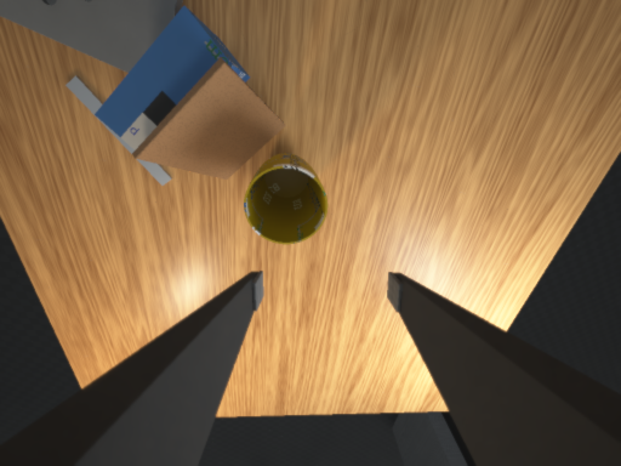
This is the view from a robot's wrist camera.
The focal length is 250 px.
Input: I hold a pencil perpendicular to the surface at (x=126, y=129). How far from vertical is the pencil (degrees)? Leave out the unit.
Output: 0
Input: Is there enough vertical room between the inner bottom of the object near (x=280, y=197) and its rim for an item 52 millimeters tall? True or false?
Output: true
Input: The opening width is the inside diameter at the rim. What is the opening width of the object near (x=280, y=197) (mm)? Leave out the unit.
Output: 71
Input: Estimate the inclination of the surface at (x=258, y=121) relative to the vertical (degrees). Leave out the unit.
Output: 29
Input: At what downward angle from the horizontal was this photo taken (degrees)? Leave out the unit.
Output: 63
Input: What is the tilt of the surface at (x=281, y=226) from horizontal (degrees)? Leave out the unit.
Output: 88
